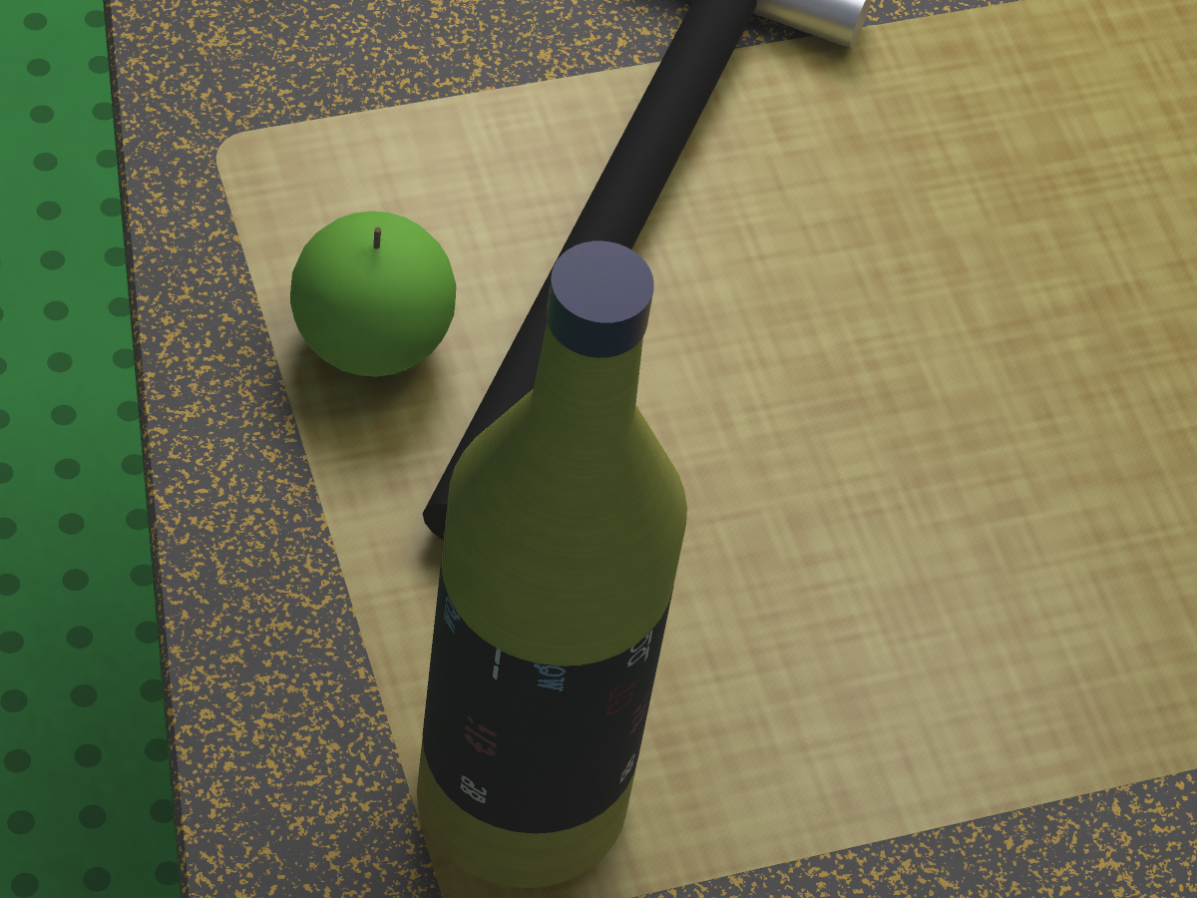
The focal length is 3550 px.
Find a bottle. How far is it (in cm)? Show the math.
Position in the image: (553, 597)
Edge pixels: (442, 551), (675, 577)
Size in the image = sqrt((675 - 442)**2 + (577 - 551)**2) = 234 px
True size ~ 7.4 cm
Distance from the camera = focal length * true size / size in the image = 3550 * 7.4 / 234 = 112.3 cm
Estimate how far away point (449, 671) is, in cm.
116.9
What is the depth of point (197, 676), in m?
1.290
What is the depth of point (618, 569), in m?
1.099
